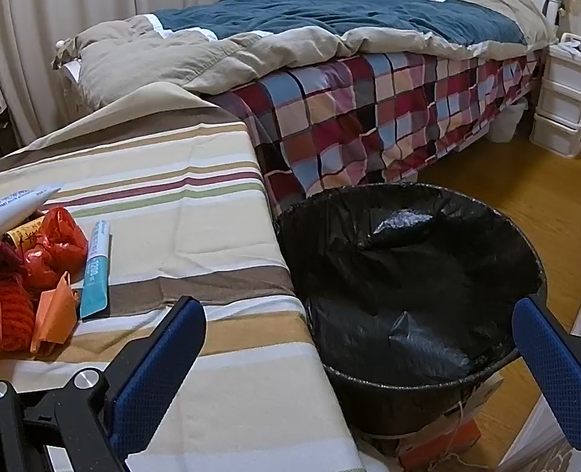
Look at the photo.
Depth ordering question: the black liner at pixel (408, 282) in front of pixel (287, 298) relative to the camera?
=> No
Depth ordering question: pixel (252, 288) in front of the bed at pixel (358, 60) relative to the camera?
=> Yes
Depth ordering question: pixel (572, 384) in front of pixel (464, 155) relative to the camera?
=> Yes
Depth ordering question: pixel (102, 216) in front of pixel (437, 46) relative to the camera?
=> Yes
